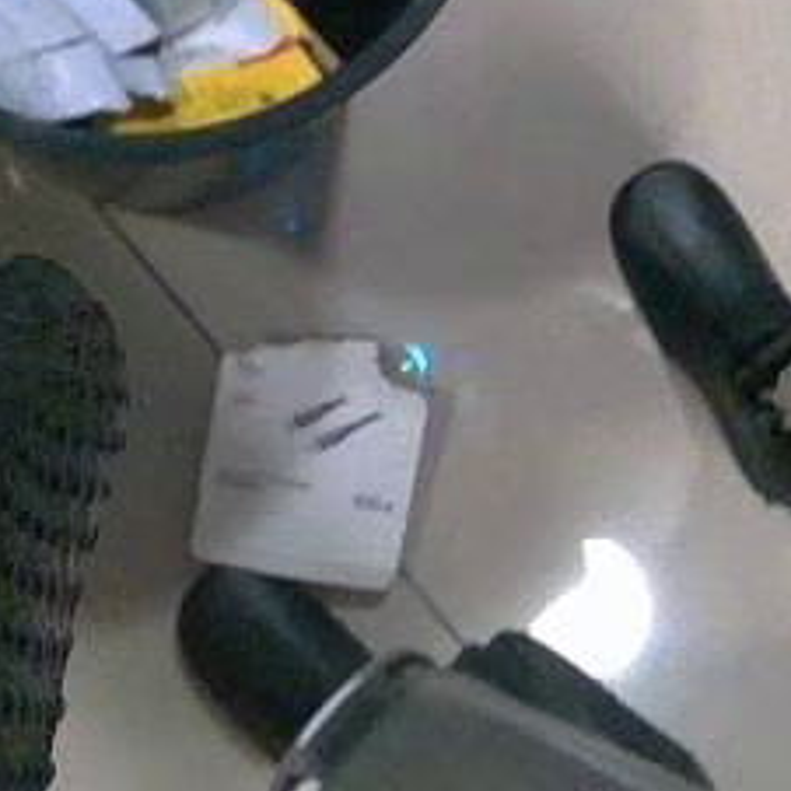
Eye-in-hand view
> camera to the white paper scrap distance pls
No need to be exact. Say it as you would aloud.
Sixty-six centimetres.
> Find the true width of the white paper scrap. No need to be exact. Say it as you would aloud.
Ten centimetres.
